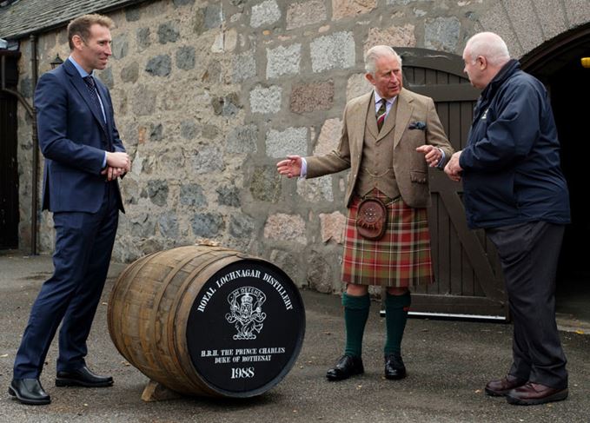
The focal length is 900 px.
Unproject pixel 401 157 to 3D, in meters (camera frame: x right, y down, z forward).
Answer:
(0.57, -0.29, 4.81)

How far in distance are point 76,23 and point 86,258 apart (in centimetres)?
120

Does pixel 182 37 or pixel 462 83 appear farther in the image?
pixel 182 37

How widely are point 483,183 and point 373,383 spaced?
1227mm

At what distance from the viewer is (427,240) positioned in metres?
4.90

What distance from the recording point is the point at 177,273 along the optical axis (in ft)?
13.9

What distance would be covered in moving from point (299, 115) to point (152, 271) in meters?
3.97

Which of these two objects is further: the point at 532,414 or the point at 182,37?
the point at 182,37

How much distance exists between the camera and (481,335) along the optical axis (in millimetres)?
6141

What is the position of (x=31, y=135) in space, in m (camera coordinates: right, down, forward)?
(-3.62, -1.04, 12.41)

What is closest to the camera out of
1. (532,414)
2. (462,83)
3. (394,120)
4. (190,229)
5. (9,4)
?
(532,414)

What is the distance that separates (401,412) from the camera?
166 inches

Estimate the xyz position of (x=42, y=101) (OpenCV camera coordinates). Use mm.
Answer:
(-1253, -547, 4469)

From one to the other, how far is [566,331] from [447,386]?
193 centimetres

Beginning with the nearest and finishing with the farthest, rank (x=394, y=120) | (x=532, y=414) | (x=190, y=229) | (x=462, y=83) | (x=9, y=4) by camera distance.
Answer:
(x=532, y=414)
(x=394, y=120)
(x=462, y=83)
(x=190, y=229)
(x=9, y=4)

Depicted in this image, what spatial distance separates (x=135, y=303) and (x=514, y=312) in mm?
1839

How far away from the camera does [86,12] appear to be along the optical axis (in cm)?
1097

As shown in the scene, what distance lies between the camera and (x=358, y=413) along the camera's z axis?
4195 millimetres

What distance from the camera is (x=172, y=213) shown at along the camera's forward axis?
9.71m

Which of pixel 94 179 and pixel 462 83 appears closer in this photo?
pixel 94 179

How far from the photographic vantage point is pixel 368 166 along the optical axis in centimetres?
489

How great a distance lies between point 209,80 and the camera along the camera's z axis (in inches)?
359

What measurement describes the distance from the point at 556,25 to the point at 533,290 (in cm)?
262
